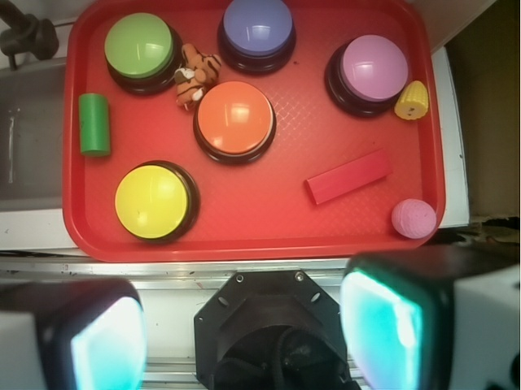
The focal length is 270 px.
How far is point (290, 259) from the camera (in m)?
0.284
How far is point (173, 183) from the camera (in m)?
0.264
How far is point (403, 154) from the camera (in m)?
0.301
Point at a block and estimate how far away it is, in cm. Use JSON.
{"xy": [349, 178], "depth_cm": 28.4}
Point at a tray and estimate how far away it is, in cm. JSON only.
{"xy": [245, 239], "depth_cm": 29.3}
